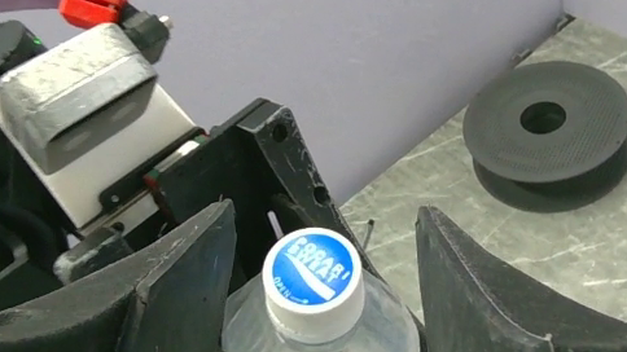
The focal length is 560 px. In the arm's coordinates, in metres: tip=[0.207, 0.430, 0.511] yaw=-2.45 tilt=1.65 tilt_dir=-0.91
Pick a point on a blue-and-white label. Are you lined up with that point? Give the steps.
Blue-and-white label: at (312, 263)
Where the gripper would land, going straight down: (359, 267)
Error right in the image ≈ -0.014 m
Error up in the image ≈ 0.001 m
Image right, in the arm's axes = (cos(yaw), sin(yaw)) = (cos(-2.45), sin(-2.45)) = (-0.770, -0.638)
Image up, in the arm's axes = (-sin(yaw), cos(yaw)) = (0.638, -0.770)
Move = error right × image right + error up × image up = -0.014 × (-0.770, -0.638) + 0.001 × (0.638, -0.770) = (0.011, 0.008) m
New position = tip + move = (0.207, 0.430) + (0.011, 0.008) = (0.218, 0.438) m
Length of the move = √(0.011² + 0.008²) = 0.014 m
Lined up (within 0.02 m)? 0.014 < 0.02, so yes
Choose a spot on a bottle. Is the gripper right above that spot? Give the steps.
Bottle: at (320, 334)
Where the gripper would land, going straight down: (359, 267)
Error right in the image ≈ -0.018 m
Error up in the image ≈ -0.014 m
Image right, in the arm's axes = (cos(yaw), sin(yaw)) = (cos(-2.45), sin(-2.45)) = (-0.770, -0.638)
Image up, in the arm's axes = (-sin(yaw), cos(yaw)) = (0.638, -0.770)
Move = error right × image right + error up × image up = -0.018 × (-0.770, -0.638) + (-0.014) × (0.638, -0.770) = (0.005, 0.022) m
New position = tip + move = (0.207, 0.430) + (0.005, 0.022) = (0.212, 0.452) m
Length of the move = √(0.005² + 0.022²) = 0.023 m
Lined up (within 0.02 m)? 0.023 ≥ 0.02, so no
